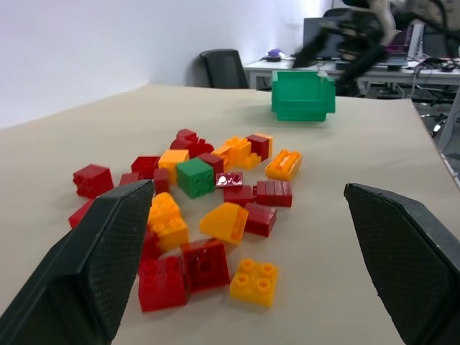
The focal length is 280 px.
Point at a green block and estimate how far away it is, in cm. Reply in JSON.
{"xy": [195, 174], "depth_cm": 31.3}
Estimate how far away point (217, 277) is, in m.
0.211
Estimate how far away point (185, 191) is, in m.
0.332
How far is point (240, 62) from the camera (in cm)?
136.6
